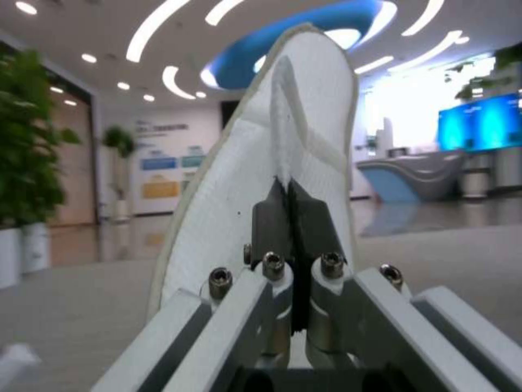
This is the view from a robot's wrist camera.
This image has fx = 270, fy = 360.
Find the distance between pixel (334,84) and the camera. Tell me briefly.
The camera is separated from pixel (334,84) by 0.22 m.
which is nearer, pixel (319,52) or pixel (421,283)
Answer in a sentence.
In this photo, of pixel (319,52) and pixel (421,283), the one closer to the camera is pixel (319,52).
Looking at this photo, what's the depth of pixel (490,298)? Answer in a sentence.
In this image, the depth of pixel (490,298) is roughly 1.45 m.
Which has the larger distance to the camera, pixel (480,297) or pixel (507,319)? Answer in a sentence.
Between pixel (507,319) and pixel (480,297), the one that lies farther from the camera is pixel (480,297).
